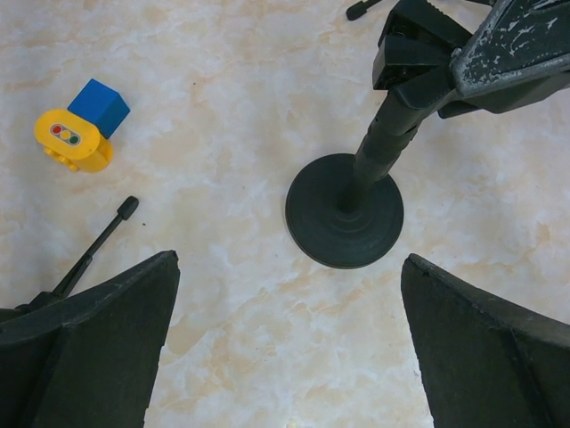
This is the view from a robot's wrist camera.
Seen from the camera, the spot at (108,303) lies at a depth of 94 mm.
Of the spot at (188,276) and the spot at (208,82), the one nearer the lens is the spot at (188,276).
In this image, the depth of the spot at (199,67) is roughly 405 mm.
Looking through the camera, the spot at (126,324) is about 103 mm away.
The distance from the spot at (126,324) to the spot at (199,67) is 356 mm.
The estimated depth of the spot at (103,129) from the camera is 363 mm.
The spot at (103,129) and the spot at (188,276) sit about 162 mm from each other.
